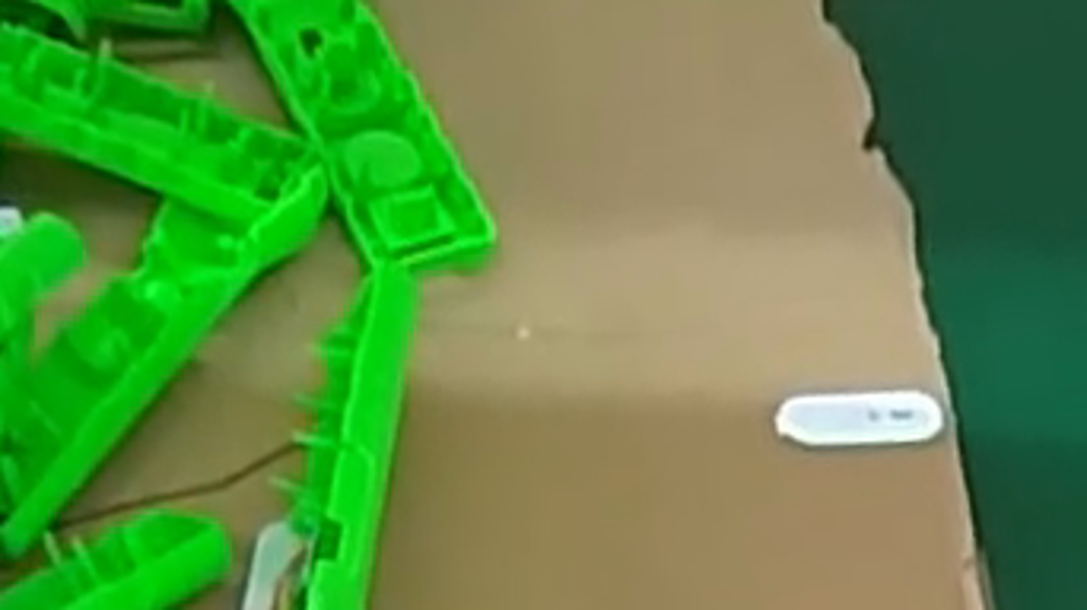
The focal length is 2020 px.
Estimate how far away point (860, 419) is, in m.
0.607
